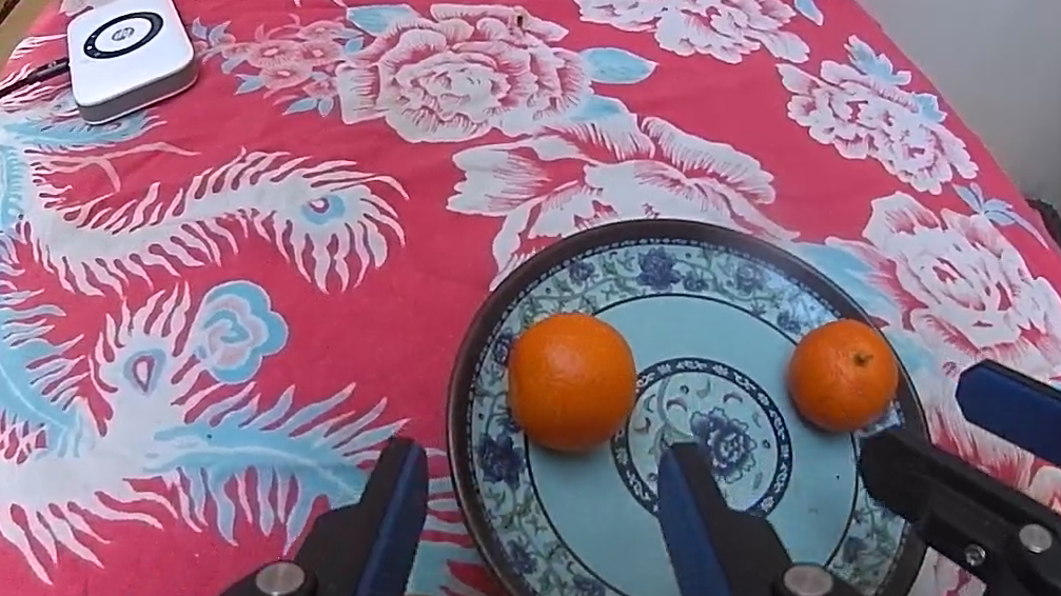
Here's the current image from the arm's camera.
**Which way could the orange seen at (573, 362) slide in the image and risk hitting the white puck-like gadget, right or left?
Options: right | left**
left

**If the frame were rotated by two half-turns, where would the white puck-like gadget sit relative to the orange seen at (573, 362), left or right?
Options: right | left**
left

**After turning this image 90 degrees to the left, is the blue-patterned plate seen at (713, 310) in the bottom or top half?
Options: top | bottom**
top

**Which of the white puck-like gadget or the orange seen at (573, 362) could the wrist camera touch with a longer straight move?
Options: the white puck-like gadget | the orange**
the white puck-like gadget

